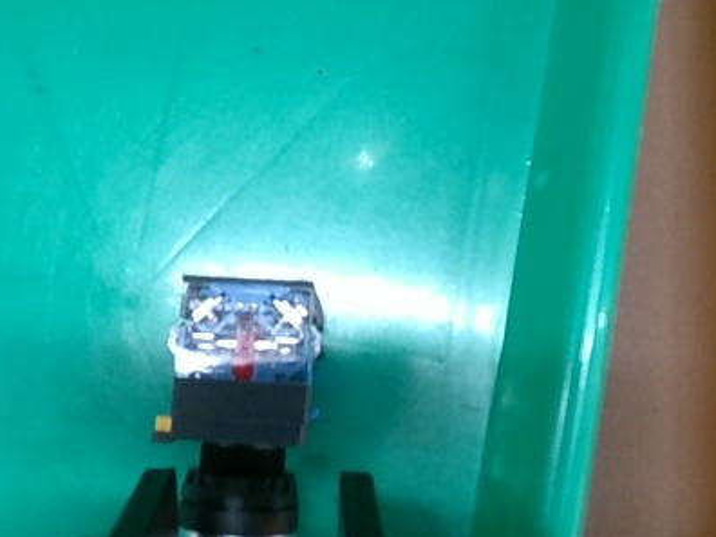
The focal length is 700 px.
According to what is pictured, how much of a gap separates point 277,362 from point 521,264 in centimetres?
7.5

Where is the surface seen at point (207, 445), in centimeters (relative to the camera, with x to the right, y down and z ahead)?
(-3.7, 4.4, 17.0)

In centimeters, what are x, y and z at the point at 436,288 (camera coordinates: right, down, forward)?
(2.2, 0.6, 19.9)

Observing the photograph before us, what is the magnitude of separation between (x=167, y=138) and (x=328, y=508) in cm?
11.5

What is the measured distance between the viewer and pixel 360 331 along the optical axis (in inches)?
7.76

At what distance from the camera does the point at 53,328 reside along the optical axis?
0.637ft

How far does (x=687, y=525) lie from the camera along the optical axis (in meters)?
0.194

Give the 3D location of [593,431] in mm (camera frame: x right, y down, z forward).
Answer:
(57, 39, 174)

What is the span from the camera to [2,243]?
196 millimetres

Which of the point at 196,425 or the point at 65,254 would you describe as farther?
the point at 65,254

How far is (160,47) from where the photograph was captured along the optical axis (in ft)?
0.667

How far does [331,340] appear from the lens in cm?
19.7

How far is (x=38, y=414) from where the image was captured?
0.191 m

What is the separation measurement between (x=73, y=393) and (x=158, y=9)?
0.115m

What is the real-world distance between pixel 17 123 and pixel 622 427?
19.4cm

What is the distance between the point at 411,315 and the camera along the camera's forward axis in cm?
19.8

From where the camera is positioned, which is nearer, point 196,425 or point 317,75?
point 196,425

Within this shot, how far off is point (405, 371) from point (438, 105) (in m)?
0.077

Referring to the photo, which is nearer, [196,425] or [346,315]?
[196,425]

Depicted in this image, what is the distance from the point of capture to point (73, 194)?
7.80 inches

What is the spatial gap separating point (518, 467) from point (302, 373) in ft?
0.205
